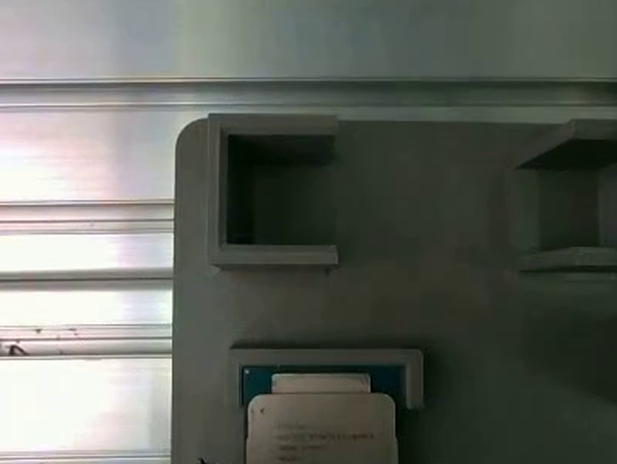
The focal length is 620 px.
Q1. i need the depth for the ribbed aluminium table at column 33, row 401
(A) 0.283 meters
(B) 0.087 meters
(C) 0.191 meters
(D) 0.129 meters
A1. C

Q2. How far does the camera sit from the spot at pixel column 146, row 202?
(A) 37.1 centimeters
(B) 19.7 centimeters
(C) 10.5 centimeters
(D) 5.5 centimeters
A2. B

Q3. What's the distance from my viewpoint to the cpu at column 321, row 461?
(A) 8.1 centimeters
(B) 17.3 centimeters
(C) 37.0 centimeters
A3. B

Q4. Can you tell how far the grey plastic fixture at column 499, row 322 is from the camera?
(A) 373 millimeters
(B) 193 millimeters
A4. B

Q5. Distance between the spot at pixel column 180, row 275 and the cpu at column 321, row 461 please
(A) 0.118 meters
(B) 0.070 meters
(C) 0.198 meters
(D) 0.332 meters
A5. B

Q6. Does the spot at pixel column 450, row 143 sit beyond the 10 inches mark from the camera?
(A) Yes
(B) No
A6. B

